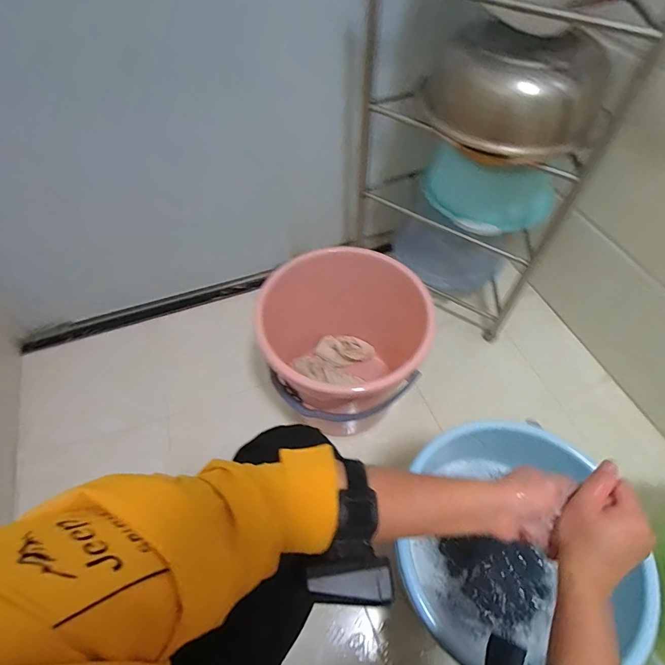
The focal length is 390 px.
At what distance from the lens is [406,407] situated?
90.6 centimetres

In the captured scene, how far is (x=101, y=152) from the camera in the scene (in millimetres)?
544

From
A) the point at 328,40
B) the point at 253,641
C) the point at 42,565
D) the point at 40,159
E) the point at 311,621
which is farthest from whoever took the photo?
the point at 328,40

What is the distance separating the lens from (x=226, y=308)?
1106mm

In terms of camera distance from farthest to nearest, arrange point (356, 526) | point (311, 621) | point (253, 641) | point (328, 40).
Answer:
point (328, 40), point (311, 621), point (253, 641), point (356, 526)

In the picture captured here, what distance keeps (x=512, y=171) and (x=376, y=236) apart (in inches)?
20.46

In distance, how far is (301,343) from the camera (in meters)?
0.890

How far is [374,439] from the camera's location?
35.30 inches

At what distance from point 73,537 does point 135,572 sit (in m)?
0.038

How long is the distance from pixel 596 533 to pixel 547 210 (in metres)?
0.664

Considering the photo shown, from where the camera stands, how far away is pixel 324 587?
0.300 m

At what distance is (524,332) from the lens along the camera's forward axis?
41.14 inches

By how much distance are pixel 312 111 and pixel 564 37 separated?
530 mm

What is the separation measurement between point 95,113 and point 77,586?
52.7 cm

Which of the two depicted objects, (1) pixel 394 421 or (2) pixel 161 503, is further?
(1) pixel 394 421

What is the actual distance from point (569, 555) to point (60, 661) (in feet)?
1.233

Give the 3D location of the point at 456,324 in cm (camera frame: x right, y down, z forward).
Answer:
(34.8, -2.3, 107.5)

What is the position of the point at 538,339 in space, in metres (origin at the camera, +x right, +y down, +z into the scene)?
(0.557, 0.020, 1.032)

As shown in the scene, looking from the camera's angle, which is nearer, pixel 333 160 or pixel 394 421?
pixel 394 421

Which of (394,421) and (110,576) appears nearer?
(110,576)

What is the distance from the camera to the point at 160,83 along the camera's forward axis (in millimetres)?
605

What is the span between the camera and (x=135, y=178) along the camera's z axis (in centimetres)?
64.5

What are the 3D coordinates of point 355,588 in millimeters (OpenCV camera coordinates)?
(18, 200, 302)
